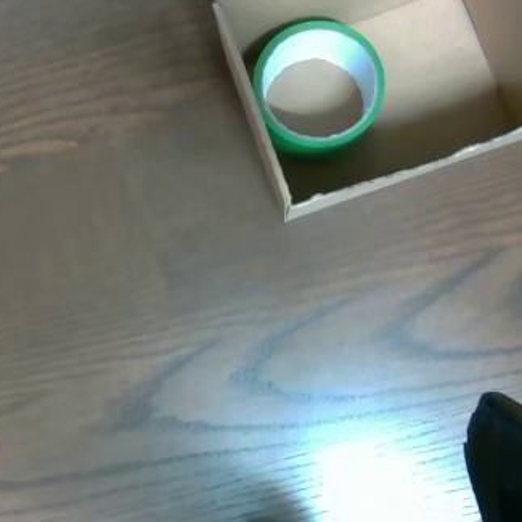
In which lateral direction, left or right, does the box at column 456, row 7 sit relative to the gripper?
right
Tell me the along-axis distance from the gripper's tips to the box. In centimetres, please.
36.6
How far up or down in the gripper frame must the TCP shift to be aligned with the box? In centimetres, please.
up: 5.3
